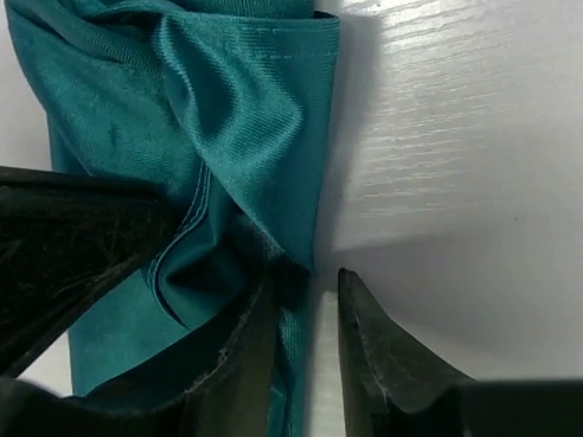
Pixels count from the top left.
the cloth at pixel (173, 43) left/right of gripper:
left
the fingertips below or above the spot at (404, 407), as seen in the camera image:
above
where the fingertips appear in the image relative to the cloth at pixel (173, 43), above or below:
below
